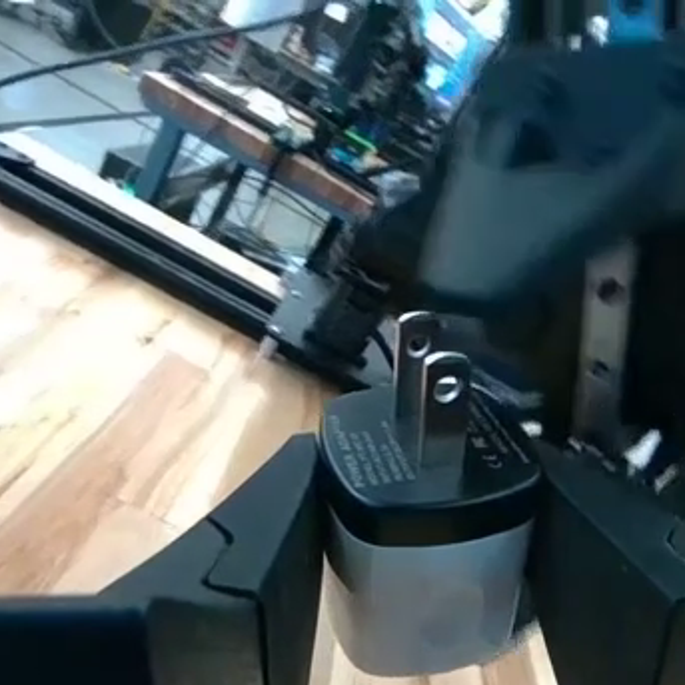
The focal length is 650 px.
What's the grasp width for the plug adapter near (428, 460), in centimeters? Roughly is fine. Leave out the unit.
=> 3
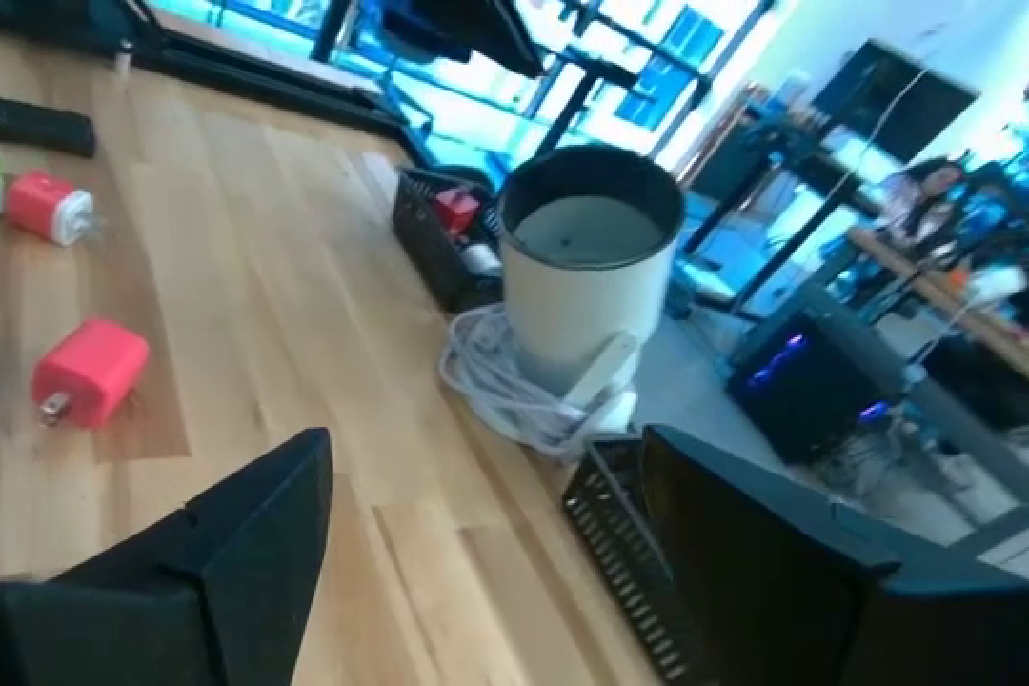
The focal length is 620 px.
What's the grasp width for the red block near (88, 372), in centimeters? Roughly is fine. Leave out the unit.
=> 4
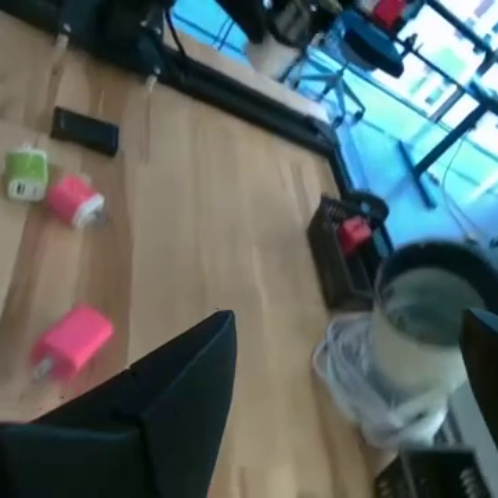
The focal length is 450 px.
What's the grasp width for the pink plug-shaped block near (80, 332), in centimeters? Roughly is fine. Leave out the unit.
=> 3
